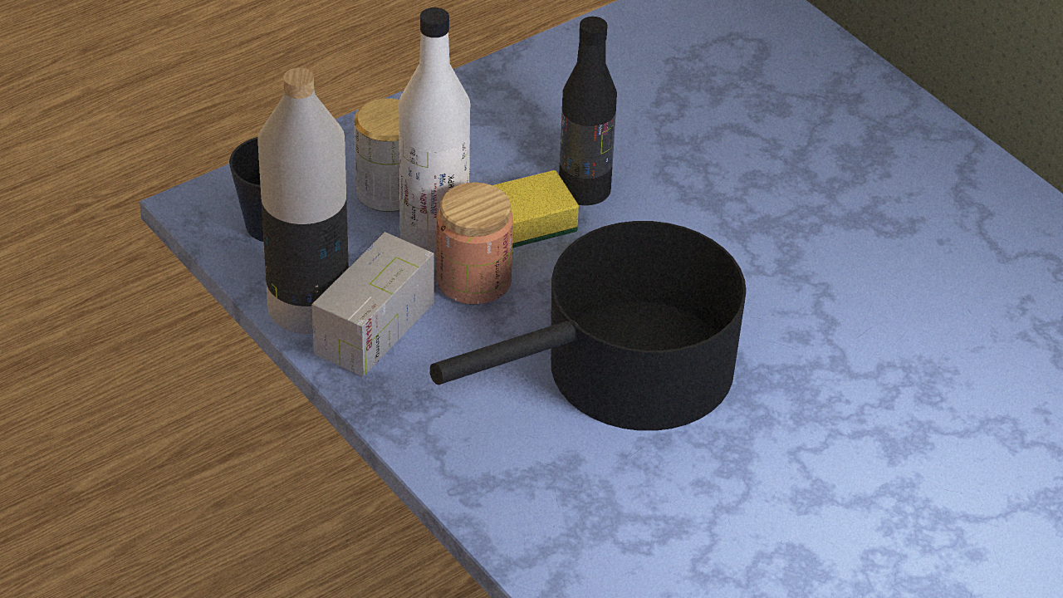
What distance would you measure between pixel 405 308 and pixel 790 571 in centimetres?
50.6

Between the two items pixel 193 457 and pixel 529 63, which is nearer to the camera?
pixel 529 63

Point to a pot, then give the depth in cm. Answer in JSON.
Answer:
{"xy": [638, 310], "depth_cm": 274.2}

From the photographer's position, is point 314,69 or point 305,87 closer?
point 305,87

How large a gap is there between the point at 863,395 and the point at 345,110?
187.2 centimetres

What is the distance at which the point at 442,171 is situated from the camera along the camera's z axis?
2.719 m

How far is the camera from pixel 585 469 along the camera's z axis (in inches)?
101.28

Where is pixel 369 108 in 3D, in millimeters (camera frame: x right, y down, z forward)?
(-180, -211, 2815)

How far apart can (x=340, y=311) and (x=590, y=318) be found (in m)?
0.281

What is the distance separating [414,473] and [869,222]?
638 millimetres

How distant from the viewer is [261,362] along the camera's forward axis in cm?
390.3

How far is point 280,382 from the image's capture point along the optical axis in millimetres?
3872

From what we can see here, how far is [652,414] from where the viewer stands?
2.598 m

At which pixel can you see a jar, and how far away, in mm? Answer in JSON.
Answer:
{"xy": [474, 243], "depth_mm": 2680}

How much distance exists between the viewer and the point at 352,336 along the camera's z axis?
8.628 feet

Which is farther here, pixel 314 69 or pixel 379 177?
pixel 314 69

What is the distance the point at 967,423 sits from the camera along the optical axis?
8.648 ft

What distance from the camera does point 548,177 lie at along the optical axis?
2847mm

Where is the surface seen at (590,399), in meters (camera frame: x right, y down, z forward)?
(0.060, 0.103, 2.610)
